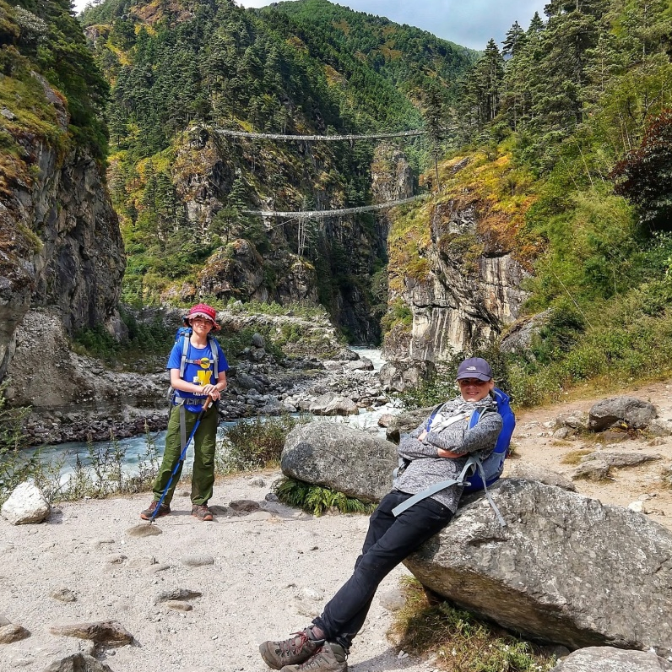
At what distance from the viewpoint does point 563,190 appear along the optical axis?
17.2 m

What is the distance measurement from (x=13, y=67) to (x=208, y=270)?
94.2 ft

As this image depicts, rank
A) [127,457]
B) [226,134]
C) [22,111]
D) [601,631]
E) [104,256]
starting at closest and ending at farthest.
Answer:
[601,631], [127,457], [22,111], [104,256], [226,134]

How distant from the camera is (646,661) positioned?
227 cm

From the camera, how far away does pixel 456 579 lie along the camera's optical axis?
2.92m

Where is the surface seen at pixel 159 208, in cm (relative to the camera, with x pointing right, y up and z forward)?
(-1864, 1347, 5421)

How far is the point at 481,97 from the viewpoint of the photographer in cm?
4031

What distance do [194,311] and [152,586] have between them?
2.53 meters

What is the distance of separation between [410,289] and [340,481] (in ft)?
80.8

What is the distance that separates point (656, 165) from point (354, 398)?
1379cm

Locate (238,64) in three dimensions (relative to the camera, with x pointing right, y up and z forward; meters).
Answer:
(-12.64, 35.15, 66.87)

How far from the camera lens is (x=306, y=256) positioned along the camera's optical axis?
6324 cm

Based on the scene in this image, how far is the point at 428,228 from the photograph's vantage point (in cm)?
2804

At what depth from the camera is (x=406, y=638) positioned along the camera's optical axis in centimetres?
312

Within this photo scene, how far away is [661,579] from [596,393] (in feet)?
25.5

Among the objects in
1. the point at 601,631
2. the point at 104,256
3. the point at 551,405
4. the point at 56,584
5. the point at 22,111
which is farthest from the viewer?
the point at 104,256

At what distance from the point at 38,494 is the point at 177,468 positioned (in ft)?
4.30

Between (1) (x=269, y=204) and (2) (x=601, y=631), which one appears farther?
(1) (x=269, y=204)

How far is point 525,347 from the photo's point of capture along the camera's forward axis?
1353cm

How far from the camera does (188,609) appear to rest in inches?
137

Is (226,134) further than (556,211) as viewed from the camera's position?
Yes

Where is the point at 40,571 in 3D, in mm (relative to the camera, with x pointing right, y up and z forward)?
(-2185, -1747, 3780)

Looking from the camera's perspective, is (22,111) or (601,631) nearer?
(601,631)
